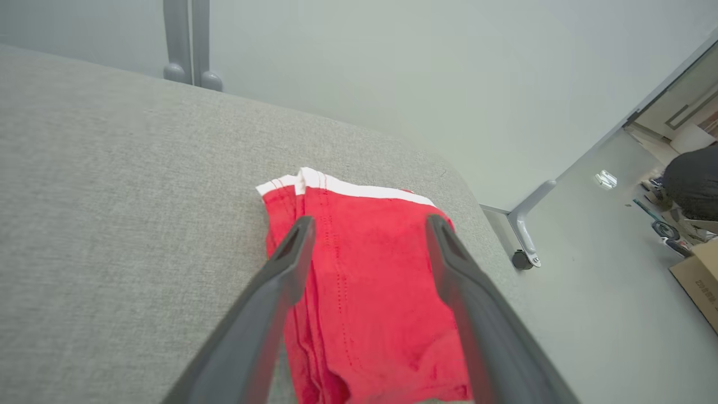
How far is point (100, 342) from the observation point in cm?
13.3

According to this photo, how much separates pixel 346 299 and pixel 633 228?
2075mm

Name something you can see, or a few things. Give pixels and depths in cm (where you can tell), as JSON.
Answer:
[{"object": "folded red garment", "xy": [371, 298], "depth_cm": 16.4}, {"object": "cardboard box", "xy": [698, 281]}]

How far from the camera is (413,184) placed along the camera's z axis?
33.5 centimetres

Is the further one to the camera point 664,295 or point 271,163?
point 664,295

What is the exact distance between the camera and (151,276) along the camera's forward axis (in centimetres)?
16.1

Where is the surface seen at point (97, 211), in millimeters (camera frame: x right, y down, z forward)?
(-168, 7, 172)

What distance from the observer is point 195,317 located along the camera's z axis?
157 millimetres

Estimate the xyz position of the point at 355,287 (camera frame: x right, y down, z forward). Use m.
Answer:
(-0.002, 0.051, 0.164)

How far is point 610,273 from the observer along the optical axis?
1.137 metres

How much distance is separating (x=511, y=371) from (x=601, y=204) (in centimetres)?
202.8

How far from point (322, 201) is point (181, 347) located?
116 mm

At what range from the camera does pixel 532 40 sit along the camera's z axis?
22.85 inches

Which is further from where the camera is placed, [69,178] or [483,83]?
[483,83]

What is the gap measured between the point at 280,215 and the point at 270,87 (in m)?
0.507

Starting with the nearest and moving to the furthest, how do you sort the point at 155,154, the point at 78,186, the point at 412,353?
the point at 412,353 → the point at 78,186 → the point at 155,154

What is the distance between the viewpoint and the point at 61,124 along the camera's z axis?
205mm

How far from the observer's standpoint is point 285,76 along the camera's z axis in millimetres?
585
